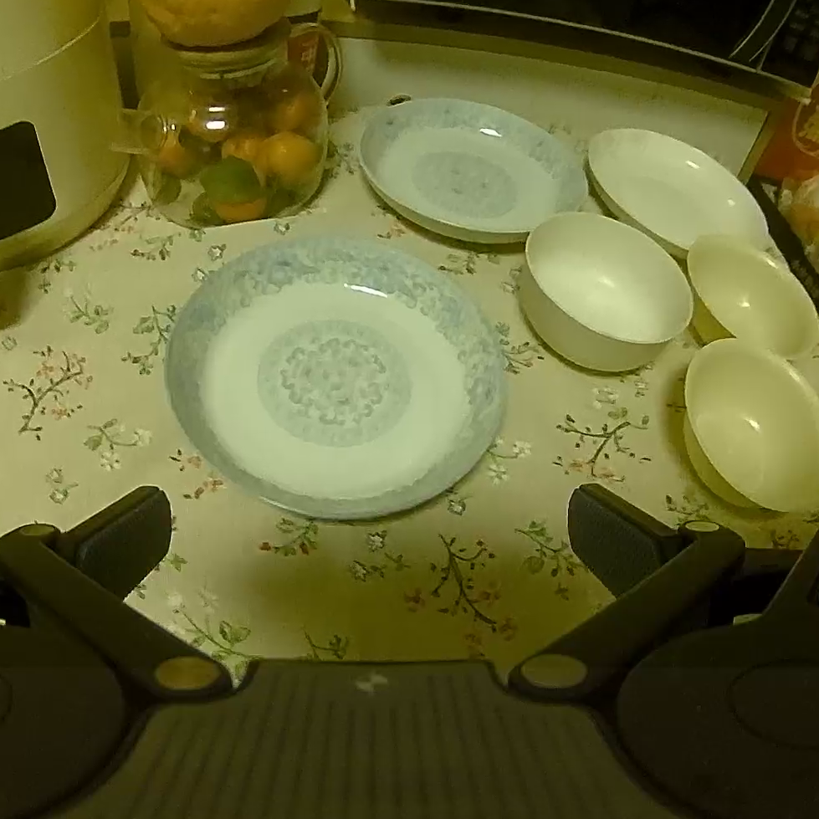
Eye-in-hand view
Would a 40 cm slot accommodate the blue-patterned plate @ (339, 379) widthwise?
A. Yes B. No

A

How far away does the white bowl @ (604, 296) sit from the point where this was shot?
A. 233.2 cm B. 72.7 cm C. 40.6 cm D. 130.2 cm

C

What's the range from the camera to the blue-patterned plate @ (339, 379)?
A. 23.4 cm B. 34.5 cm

B

